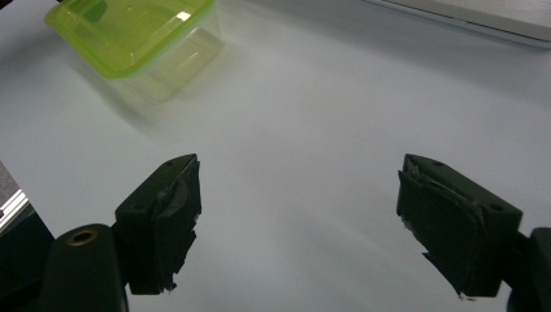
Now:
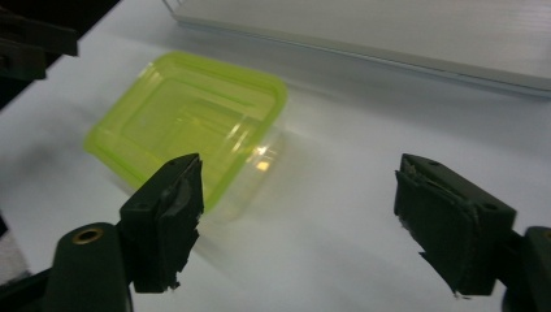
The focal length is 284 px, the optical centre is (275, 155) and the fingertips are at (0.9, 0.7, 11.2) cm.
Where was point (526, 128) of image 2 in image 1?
[522, 75]
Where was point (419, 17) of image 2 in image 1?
out of view
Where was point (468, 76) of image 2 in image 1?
[475, 24]
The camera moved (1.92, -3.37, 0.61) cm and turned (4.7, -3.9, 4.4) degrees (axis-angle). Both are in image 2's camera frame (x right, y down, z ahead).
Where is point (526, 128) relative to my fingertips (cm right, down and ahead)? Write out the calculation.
Same point in image 1: (522, 75)
Lens distortion: small
Without the rotation = (522, 75) rotated by (-4.7, 3.9, -4.4) degrees = (545, 75)
Shift in y = 75 - 128 = -53 px
Pixels from centre = 75 - 155 = -80 px
Depth = (focal length × move down - pixels from centre × move ahead) / shift = (284 × (-3.37) - (-80) × 0.61) / (-53) = (-957.08 - (-48.8)) / (-53) = -908.28 / (-53) = 17.1 cm
Right of the camera ≈ 15.4 cm
Down from the camera ≈ -1.7 cm
Offset = (right, down, depth) - fingertips = (15.4, -1.7, 17.1) - (0.9, 0.7, 11.2) = (14.5, -2.4, 5.9) cm
Between the fingers? no
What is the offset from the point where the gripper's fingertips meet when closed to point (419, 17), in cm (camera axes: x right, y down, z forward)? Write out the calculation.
Same point in image 1: out of view, so can't triangulate
Depth ≈ 22.0 cm
Right of the camera ≈ 11.3 cm
Down from the camera ≈ -10.8 cm
Offset = (right, down, depth) - fingertips = (11.3, -10.8, 22.0) - (0.9, 0.7, 11.2) = (10.4, -11.5, 10.8) cm
Between the fingers? no
